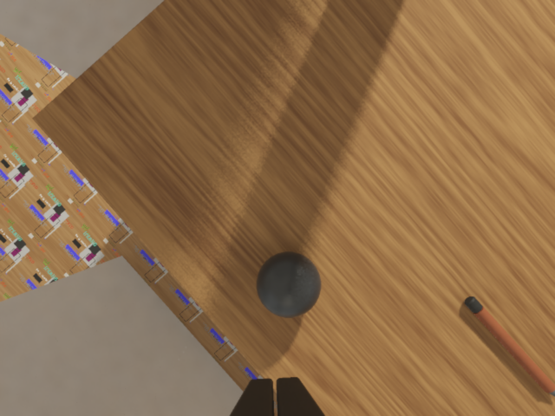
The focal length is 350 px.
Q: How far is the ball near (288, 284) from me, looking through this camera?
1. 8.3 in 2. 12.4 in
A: 1. 8.3 in
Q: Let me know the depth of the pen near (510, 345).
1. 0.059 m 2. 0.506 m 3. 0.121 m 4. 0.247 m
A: 4. 0.247 m
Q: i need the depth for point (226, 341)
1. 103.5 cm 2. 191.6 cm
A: 1. 103.5 cm
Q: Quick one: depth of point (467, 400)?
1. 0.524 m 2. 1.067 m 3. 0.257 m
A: 3. 0.257 m
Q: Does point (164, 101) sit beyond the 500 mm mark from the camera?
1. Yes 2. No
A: 2. No
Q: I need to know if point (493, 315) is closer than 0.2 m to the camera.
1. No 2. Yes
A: 1. No
